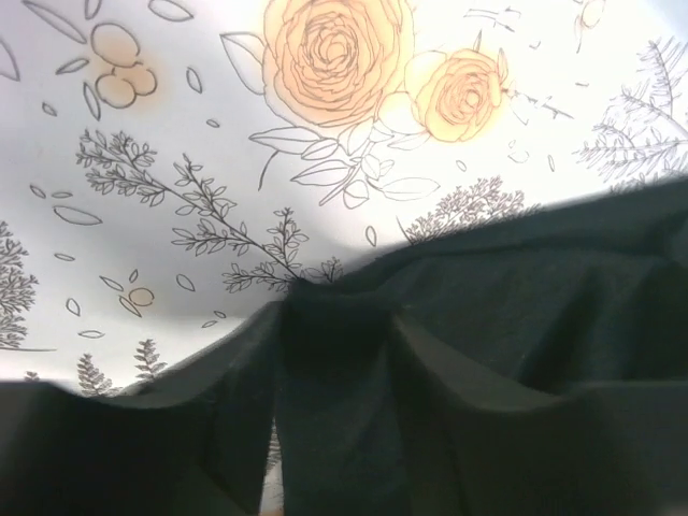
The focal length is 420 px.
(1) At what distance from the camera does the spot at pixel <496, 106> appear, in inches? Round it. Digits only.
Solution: 5
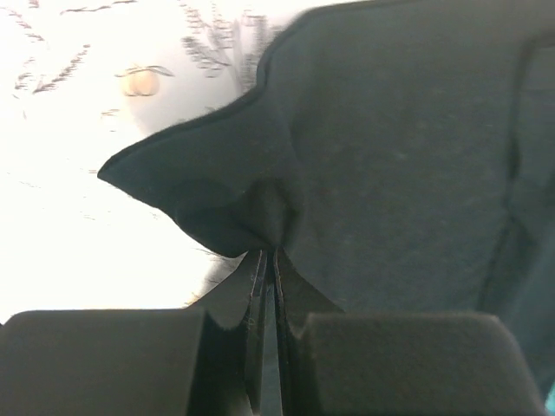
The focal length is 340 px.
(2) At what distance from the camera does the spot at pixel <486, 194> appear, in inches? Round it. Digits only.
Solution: 7
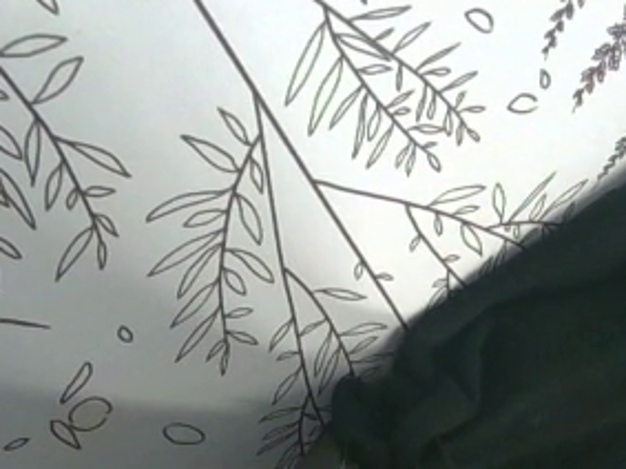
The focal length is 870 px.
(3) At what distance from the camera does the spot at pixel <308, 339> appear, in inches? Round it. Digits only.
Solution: 5
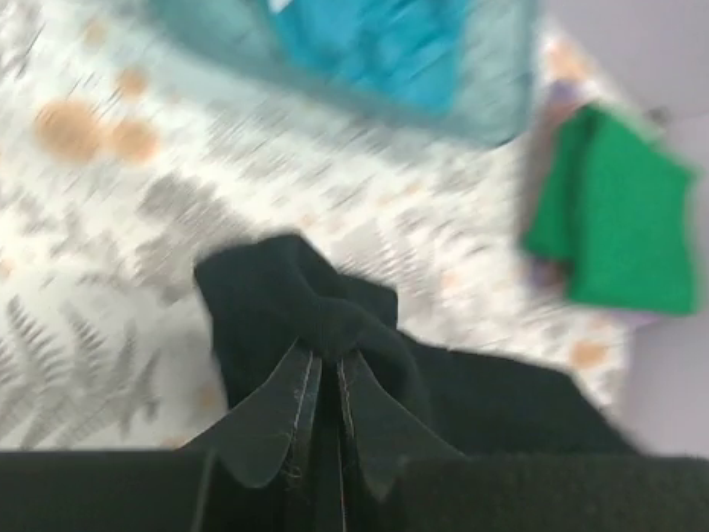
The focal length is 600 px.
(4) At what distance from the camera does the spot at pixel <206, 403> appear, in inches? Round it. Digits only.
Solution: 17
